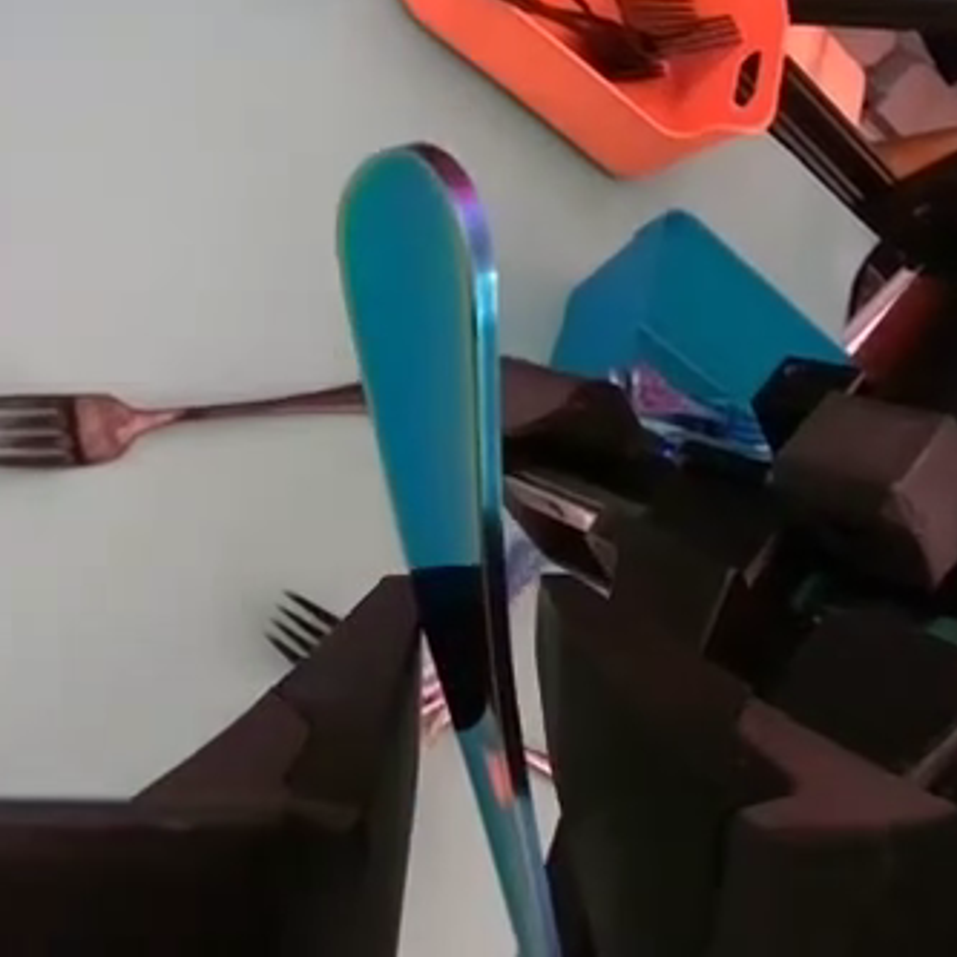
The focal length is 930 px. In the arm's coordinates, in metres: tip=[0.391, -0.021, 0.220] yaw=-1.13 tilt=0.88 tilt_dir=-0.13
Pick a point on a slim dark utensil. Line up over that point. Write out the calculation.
Slim dark utensil: at (50, 429)
Going straight down, the gripper lands at: (24, 722)
Gap right in the picture ≈ -0.005 m, after correcting for the viewing angle (in raw pixels, the point is right of the landing spot)
Gap up in the picture ≈ 0.094 m
Picture right, in the arm's axes = (cos(yaw), sin(yaw)) = (cos(-1.13), sin(-1.13)) = (0.427, -0.904)
Picture up, in the arm's axes = (-sin(yaw), cos(yaw)) = (0.904, 0.427)
Move = gap right × picture right + gap up × picture up = -0.005 × (0.427, -0.904) + 0.094 × (0.904, 0.427) = (0.083, 0.045) m
Target = tip + move = (0.391, -0.021) + (0.083, 0.045) = (0.474, 0.024) m
Distance to move = √(0.083² + 0.045²) = 0.094 m
Lined up before moving (within 0.02 m)? 0.094 ≥ 0.02, so no
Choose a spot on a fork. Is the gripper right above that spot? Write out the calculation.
Fork: at (300, 613)
Going straight down, the gripper lands at: (24, 722)
Gap right in the picture ≈ 0.093 m
Gap up in the picture ≈ 0.043 m
Picture right, in the arm's axes = (cos(yaw), sin(yaw)) = (cos(-1.13), sin(-1.13)) = (0.427, -0.904)
Picture up, in the arm's axes = (-sin(yaw), cos(yaw)) = (0.904, 0.427)
Move = gap right × picture right + gap up × picture up = 0.093 × (0.427, -0.904) + 0.043 × (0.904, 0.427) = (0.079, -0.066) m
Target = tip + move = (0.391, -0.021) + (0.079, -0.066) = (0.470, -0.087) m
Distance to move = √(0.079² + (-0.066)²) = 0.103 m
Lined up (within 0.02 m)? 0.103 ≥ 0.02, so no
